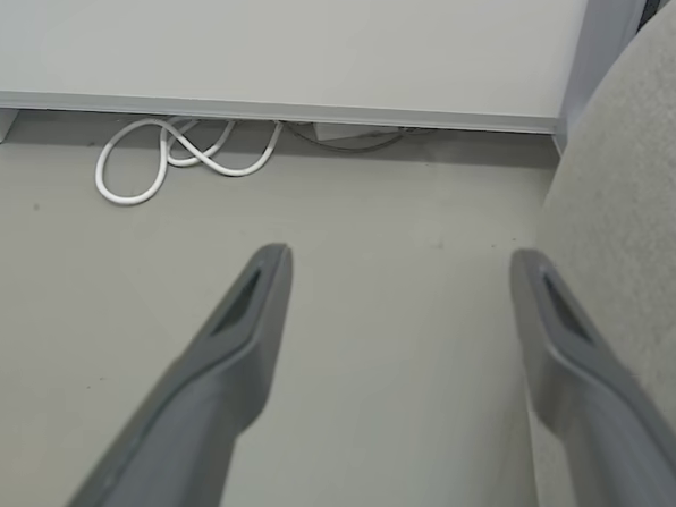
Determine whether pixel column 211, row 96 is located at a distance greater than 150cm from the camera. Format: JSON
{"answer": false}
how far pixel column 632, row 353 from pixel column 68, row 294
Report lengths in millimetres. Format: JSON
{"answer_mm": 493}
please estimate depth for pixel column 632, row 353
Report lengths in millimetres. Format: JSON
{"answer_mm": 165}
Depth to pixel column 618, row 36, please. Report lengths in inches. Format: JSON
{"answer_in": 19.5}
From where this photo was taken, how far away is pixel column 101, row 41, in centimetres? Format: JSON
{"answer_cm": 58.0}
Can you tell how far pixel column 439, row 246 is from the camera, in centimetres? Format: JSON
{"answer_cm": 55.3}
